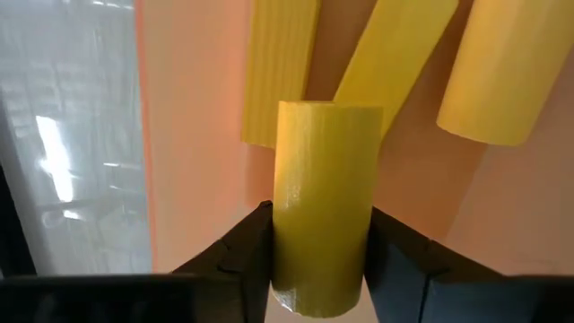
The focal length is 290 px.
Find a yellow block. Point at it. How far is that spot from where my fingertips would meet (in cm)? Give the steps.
Where the fingertips would meet: pixel (316, 214), depth ≈ 11.0 cm
Yellow block: pixel (327, 131), depth ≈ 7.4 cm
Forward = object depth − fingertip depth = 7.4 − 11.0 = -3.6 cm
Right of the fingertips ≈ 0.0 cm
Down from the fingertips ≈ -2.7 cm
Distance = √(forward² + right² + down²) = √((-3.6)² + 0.0² + (-2.7)²) = 4.5 cm
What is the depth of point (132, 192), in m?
0.181
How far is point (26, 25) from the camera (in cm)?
14.7
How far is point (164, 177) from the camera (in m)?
0.169
